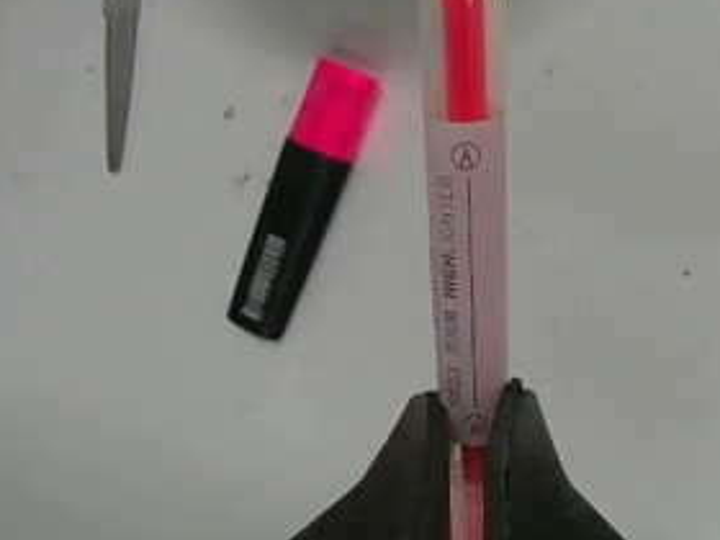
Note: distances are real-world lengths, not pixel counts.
Between the point at 415,24 and the point at 687,114, what's the distance? Reply in plain English. -> The distance is about 10.6 cm.
Range to the point at 45,371? Reply in plain English. -> The camera is 44.4 cm from the point at 45,371.
For the log: distance between the point at 45,371 and the point at 258,502? Reply in plain English. -> It's about 11.2 cm.
From the camera's point of view, is the point at 114,407 or the point at 662,327 farther away? Reply in plain English. -> The point at 114,407, it's more distant.
Is the point at 258,502 nearer to the point the photo was taken from than the point at 687,114? True or false? -> false
